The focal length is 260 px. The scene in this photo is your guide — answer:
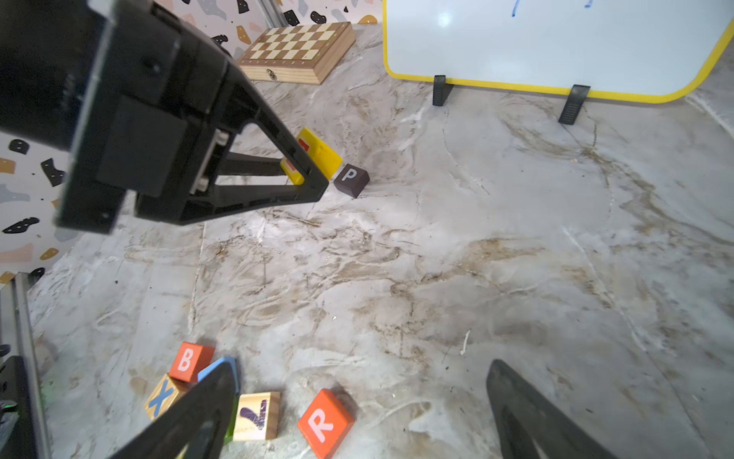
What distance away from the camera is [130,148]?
0.241 ft

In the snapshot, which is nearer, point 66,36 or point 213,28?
point 66,36

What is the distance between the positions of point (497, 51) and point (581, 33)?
0.221ft

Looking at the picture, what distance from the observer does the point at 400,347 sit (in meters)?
0.206

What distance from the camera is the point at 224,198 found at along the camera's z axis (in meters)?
0.119

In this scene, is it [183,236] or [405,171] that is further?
[183,236]

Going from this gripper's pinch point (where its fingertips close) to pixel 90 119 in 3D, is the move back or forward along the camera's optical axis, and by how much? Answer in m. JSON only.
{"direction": "back", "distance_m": 0.029}

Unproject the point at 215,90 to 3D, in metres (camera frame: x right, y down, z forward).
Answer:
(-0.049, -0.043, 0.087)

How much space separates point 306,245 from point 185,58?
0.220 meters

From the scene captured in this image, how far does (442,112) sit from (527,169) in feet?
0.402

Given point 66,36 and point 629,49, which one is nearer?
point 66,36

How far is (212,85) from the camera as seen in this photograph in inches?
3.36

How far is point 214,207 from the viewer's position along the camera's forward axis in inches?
4.42

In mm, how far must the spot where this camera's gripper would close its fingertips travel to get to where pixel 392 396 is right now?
119

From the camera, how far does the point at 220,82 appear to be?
8.7 centimetres

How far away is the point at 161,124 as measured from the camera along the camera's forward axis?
0.243 feet

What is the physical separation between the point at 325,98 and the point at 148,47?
0.382 m

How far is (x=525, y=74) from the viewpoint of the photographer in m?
0.261

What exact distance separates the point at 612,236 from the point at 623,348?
2.98 inches

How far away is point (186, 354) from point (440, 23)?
41.9 cm

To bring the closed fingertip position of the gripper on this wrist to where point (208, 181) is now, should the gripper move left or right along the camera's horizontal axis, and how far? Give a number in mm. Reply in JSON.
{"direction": "left", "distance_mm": 64}

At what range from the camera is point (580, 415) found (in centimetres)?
15.5

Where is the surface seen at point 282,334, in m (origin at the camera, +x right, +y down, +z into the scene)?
(-0.075, 0.094, 0.244)

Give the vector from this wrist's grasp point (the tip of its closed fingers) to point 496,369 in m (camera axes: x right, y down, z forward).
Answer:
(0.047, -0.004, -0.005)

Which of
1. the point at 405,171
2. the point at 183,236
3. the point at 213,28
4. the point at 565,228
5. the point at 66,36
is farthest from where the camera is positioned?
the point at 213,28

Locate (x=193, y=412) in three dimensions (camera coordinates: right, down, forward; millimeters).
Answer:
(-48, 49, 73)

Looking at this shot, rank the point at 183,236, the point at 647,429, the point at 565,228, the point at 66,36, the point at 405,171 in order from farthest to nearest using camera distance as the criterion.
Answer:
the point at 183,236
the point at 405,171
the point at 565,228
the point at 647,429
the point at 66,36
